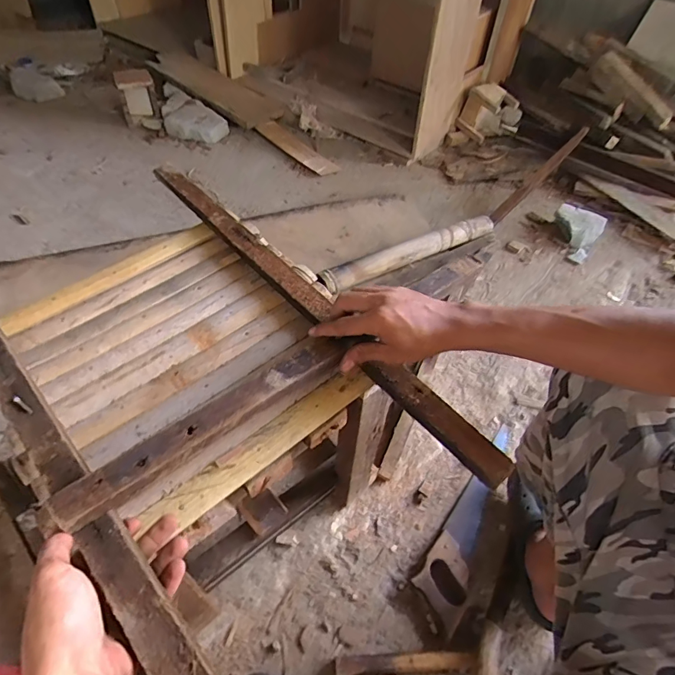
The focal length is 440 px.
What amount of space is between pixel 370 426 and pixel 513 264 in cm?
86.9

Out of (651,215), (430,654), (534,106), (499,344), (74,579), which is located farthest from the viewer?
(534,106)

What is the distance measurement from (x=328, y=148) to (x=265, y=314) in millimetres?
1204

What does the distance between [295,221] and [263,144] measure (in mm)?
481

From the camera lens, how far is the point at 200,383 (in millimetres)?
494

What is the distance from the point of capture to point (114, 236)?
1.26m

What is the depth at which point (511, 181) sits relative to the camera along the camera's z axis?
150.2cm

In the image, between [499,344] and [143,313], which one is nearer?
[499,344]

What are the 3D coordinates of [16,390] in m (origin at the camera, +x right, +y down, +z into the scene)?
(-0.315, 0.052, 0.431)

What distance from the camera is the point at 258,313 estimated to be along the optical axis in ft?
1.83

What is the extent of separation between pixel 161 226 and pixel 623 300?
4.365ft

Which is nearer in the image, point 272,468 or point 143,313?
point 272,468

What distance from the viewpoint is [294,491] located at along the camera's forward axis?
2.313ft

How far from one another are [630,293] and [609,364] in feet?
3.34

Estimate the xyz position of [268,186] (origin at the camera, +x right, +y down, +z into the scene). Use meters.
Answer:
(-0.229, -0.502, 1.465)

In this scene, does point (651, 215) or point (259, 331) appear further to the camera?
point (651, 215)

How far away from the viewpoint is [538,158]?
151.9 centimetres

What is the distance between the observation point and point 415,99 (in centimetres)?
169.9

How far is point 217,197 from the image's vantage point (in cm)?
142.1

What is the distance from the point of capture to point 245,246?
1.957 feet

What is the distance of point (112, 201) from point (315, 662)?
1.32 metres

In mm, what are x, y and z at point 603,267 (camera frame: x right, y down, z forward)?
(759, -199, 1254)

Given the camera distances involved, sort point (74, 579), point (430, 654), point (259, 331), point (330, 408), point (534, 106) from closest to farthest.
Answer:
point (74, 579) → point (330, 408) → point (259, 331) → point (430, 654) → point (534, 106)
